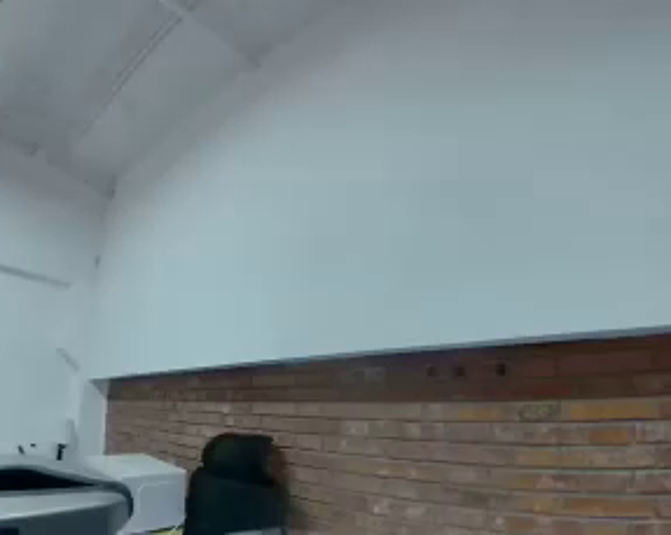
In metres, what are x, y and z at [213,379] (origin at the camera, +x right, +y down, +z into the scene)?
(-0.561, 0.503, 1.497)

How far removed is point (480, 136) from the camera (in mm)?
1034

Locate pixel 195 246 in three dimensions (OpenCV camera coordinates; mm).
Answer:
(-667, -120, 1644)

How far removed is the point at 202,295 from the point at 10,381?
1.60m

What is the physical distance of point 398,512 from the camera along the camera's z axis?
2.872 feet

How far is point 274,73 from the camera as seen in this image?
175.7cm

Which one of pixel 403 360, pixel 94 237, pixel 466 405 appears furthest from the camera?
pixel 94 237

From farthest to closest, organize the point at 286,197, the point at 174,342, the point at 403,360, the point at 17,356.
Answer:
1. the point at 17,356
2. the point at 174,342
3. the point at 286,197
4. the point at 403,360

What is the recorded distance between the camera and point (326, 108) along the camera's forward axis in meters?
1.44

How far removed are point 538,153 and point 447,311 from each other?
0.50 metres

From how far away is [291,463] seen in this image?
3.717 ft

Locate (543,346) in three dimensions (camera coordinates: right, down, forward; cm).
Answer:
(56.0, 18.6, 87.0)

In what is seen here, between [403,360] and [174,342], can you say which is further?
[174,342]

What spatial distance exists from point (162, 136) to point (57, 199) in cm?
93.7

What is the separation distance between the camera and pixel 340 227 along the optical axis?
1.19 m

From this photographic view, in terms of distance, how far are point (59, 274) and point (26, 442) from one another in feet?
3.98

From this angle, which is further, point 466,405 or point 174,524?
point 174,524

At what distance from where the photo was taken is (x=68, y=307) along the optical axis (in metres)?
2.13

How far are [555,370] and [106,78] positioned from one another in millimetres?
2636

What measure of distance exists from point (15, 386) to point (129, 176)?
174.5 centimetres

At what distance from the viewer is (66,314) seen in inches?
82.86

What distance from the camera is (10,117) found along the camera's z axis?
1886 millimetres

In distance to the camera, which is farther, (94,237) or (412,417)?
(94,237)
